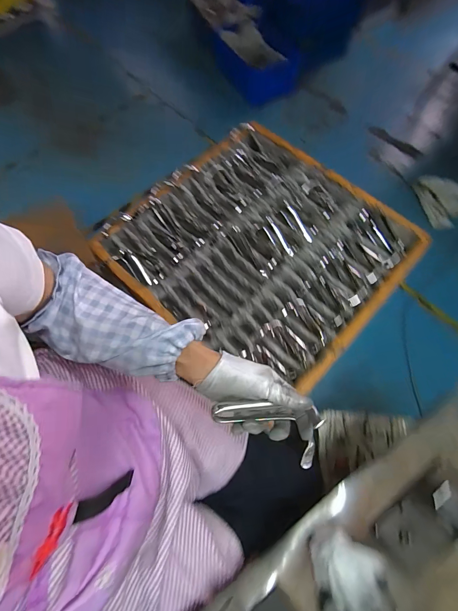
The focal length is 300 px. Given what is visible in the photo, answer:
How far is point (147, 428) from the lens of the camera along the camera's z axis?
0.44m

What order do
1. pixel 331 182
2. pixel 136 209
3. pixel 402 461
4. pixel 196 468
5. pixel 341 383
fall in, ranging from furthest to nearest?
pixel 341 383 → pixel 331 182 → pixel 136 209 → pixel 196 468 → pixel 402 461

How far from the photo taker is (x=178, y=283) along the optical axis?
2.117 feet

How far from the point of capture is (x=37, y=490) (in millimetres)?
234

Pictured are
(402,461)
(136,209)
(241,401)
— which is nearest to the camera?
(241,401)

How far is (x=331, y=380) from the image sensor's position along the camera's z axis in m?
1.30

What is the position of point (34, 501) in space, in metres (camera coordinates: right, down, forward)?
(-0.150, 0.152, 0.233)

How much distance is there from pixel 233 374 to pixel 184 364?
0.214 feet

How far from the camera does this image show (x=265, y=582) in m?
0.36

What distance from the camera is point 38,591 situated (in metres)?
0.29

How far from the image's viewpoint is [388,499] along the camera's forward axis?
37.9 centimetres

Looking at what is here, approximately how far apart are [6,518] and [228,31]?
2.64m

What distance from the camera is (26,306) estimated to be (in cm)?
29.5

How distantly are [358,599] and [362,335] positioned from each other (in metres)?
1.12

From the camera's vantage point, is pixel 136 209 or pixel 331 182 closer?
pixel 136 209

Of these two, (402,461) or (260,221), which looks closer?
(402,461)

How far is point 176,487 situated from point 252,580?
140 millimetres

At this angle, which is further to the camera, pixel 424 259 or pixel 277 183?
pixel 424 259

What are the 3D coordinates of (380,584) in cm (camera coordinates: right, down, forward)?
(15.4, 28.4, 30.5)

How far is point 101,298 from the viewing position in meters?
0.38

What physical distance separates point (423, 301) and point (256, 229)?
1142mm

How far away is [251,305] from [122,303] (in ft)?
0.98

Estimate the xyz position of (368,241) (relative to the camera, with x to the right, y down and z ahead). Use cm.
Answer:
(32.4, -14.9, 69.8)
